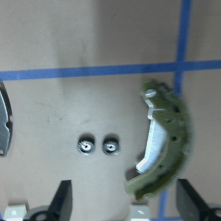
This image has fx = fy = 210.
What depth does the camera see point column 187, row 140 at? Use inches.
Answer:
9.4 in.
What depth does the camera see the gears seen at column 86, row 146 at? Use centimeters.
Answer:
26.4 cm.
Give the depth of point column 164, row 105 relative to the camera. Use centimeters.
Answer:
22.6 cm.
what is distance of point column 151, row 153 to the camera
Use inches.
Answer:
10.2 in.
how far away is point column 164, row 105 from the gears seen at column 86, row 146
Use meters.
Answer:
0.107 m.
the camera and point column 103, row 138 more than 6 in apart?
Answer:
Yes.
